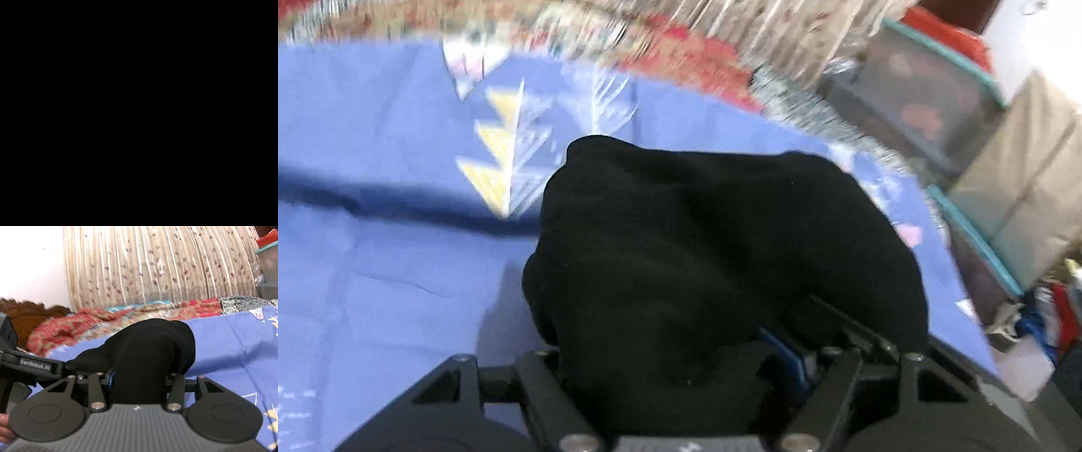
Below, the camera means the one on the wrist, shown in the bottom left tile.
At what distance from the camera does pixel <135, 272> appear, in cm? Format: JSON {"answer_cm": 111.8}
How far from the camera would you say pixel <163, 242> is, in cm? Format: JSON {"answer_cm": 92.7}
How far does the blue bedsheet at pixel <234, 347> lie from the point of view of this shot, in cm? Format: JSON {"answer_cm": 33.1}
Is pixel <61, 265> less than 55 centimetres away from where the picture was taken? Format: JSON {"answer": false}
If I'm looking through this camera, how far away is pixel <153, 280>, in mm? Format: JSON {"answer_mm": 1106}
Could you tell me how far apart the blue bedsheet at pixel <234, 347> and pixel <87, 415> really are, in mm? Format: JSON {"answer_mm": 441}
